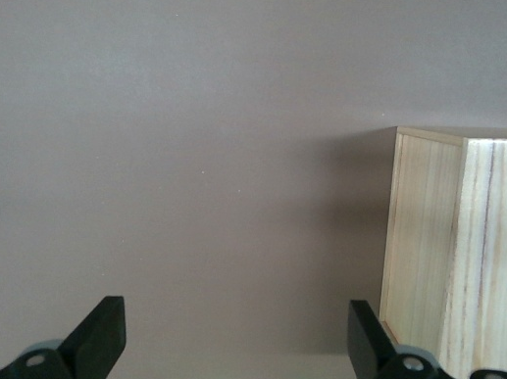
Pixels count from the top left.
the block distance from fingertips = 37.9 centimetres.
